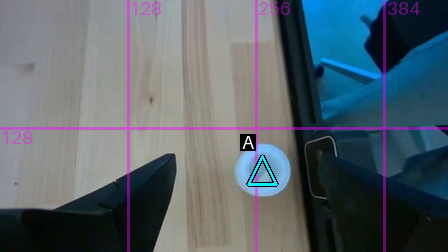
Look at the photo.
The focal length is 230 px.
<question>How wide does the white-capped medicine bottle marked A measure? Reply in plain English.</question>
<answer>I'd estimate 3.4 centimeters.</answer>
